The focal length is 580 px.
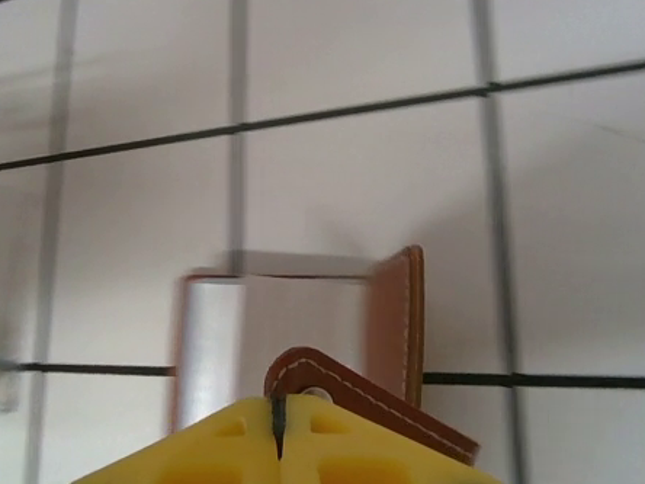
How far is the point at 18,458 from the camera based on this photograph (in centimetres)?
24.8

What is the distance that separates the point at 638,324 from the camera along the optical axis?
18.3 cm

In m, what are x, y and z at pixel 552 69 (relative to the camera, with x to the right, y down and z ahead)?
(0.079, -0.060, 0.203)

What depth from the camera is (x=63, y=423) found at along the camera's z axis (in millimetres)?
243

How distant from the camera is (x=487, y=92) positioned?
0.209 meters

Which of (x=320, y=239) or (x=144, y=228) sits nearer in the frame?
(x=320, y=239)

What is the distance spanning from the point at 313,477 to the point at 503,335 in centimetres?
14.1

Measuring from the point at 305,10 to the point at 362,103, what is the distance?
2.00 inches

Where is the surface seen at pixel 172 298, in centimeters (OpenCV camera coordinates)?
(-6.3, 2.4, 23.6)

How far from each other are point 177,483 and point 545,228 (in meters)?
0.158

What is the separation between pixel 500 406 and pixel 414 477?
0.441 ft

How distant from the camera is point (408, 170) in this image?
0.213m

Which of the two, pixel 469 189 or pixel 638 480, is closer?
pixel 638 480

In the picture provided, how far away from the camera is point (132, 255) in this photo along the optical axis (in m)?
0.245

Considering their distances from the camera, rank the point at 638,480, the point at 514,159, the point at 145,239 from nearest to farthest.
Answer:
the point at 638,480 < the point at 514,159 < the point at 145,239

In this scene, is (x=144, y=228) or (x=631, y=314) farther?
(x=144, y=228)

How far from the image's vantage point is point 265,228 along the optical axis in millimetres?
227

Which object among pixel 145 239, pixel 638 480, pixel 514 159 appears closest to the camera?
pixel 638 480

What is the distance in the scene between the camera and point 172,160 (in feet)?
0.809

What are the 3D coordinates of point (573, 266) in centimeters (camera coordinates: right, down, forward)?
(8.0, 0.8, 19.1)

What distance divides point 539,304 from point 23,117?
255mm

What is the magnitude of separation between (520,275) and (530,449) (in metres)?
0.054

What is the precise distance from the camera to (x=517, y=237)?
0.198 metres
